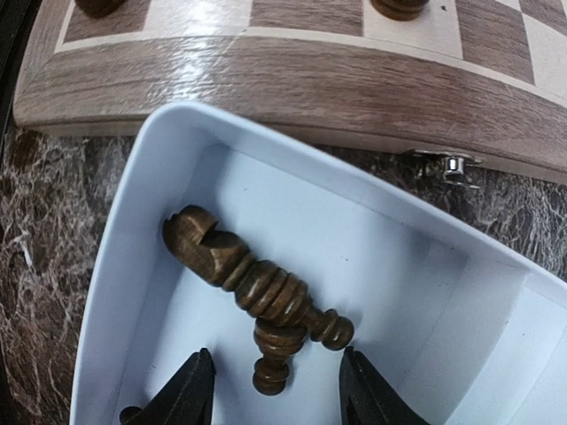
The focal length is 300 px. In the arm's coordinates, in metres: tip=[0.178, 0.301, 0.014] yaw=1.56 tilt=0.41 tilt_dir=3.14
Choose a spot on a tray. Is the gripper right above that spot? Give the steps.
Tray: at (459, 319)
Spot straight below the gripper: (276, 367)
Offset right in the image ≈ 0.061 m
Offset up in the image ≈ 0.017 m
Image right, in the arm's axes = (cos(yaw), sin(yaw)) = (cos(1.56), sin(1.56)) = (0.011, 1.000)
Image up, in the arm's axes = (-sin(yaw), cos(yaw)) = (-1.000, 0.011)
Move = offset right * image right + offset up * image up = 0.061 * (0.011, 1.000) + 0.017 * (-1.000, 0.011) = (-0.016, 0.061) m
Goal = tip + move = (0.178, 0.301) + (-0.016, 0.061) = (0.162, 0.362) m
Distance to move = sqrt((-0.016)^2 + 0.061^2) = 0.063 m
Lined up (within 0.02 m)? 0.063 >= 0.02, so no
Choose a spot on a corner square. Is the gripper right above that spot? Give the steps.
Corner square: at (339, 17)
Spot straight below the gripper: (276, 367)
Offset right in the image ≈ 0.018 m
Offset up in the image ≈ 0.104 m
Image right, in the arm's axes = (cos(yaw), sin(yaw)) = (cos(1.56), sin(1.56)) = (0.011, 1.000)
Image up, in the arm's axes = (-sin(yaw), cos(yaw)) = (-1.000, 0.011)
Move = offset right * image right + offset up * image up = 0.018 * (0.011, 1.000) + 0.104 * (-1.000, 0.011) = (-0.104, 0.019) m
Goal = tip + move = (0.178, 0.301) + (-0.104, 0.019) = (0.074, 0.320) m
Distance to move = sqrt((-0.104)^2 + 0.019^2) = 0.106 m
Lined up (within 0.02 m)? 0.106 >= 0.02, so no
